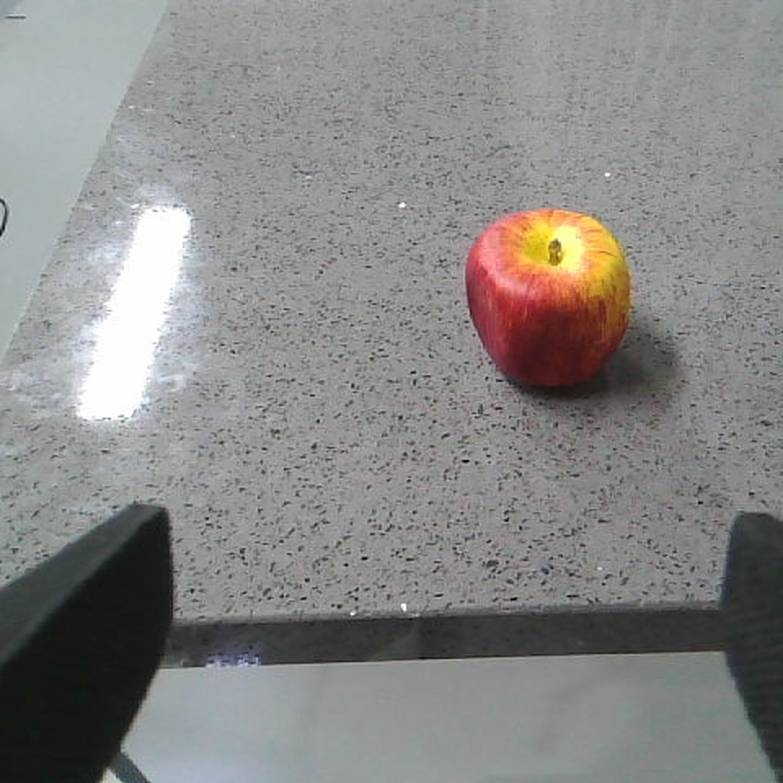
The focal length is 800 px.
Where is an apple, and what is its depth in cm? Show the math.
Position in the image: (545, 273)
Endpoints: (548, 209), (548, 385)
Apparent span = 385 - 209 = 176 px
Actual span ≈ 7.6 cm
Distance from the camera = focal length × actual span / apparent span = 800 × 7.6 / 176 = 34.5 cm
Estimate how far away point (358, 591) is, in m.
0.29
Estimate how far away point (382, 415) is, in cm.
34.8
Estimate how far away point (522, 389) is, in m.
0.36
